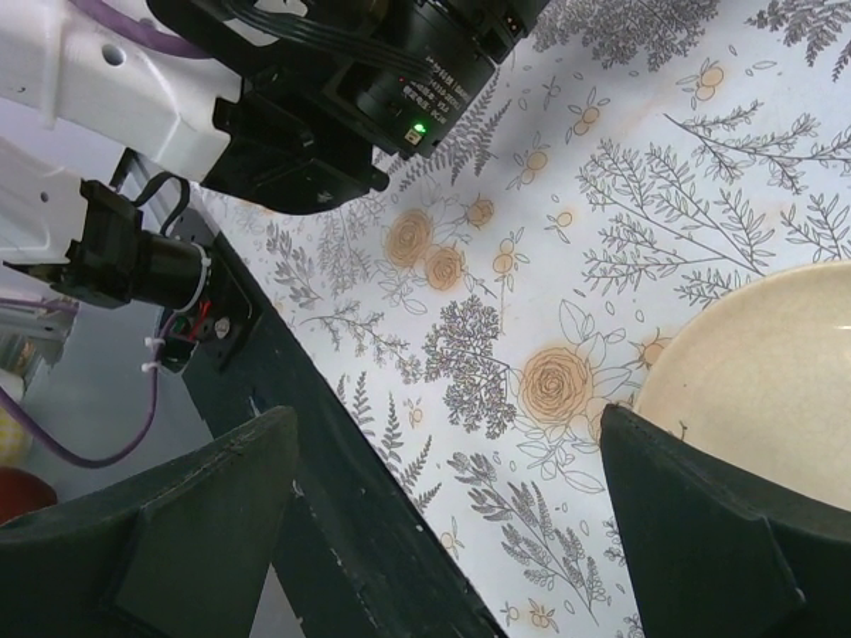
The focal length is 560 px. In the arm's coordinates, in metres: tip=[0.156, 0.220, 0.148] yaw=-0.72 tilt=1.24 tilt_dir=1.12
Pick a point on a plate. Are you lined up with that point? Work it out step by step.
Plate: at (782, 382)
Going straight down, the gripper lands at: (630, 453)
Offset right in the picture ~ 0.065 m
Offset up in the picture ~ 0.024 m
Picture right, in the arm's axes = (cos(yaw), sin(yaw)) = (cos(-0.72), sin(-0.72)) = (0.752, -0.659)
Picture up, in the arm's axes = (-sin(yaw), cos(yaw)) = (0.659, 0.752)
Move = offset right * picture right + offset up * picture up = 0.065 * (0.752, -0.659) + 0.024 * (0.659, 0.752) = (0.065, -0.025) m
Target = tip + move = (0.156, 0.220) + (0.065, -0.025) = (0.221, 0.195) m
Distance to move = sqrt(0.065**2 + (-0.025)**2) = 0.070 m
Lined up (within 0.02 m)? 0.070 >= 0.02, so no
